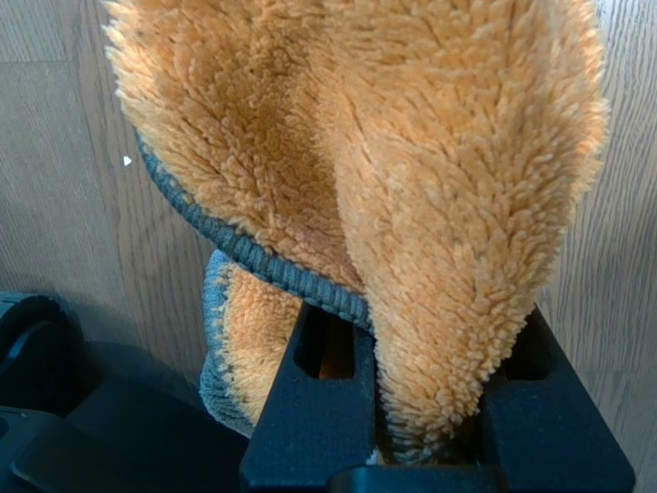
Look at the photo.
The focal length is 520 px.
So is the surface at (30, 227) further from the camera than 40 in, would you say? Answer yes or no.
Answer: No
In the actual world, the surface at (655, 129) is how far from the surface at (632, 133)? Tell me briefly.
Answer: Roughly 0.7 in.
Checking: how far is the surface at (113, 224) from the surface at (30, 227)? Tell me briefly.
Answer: Roughly 3.1 in.
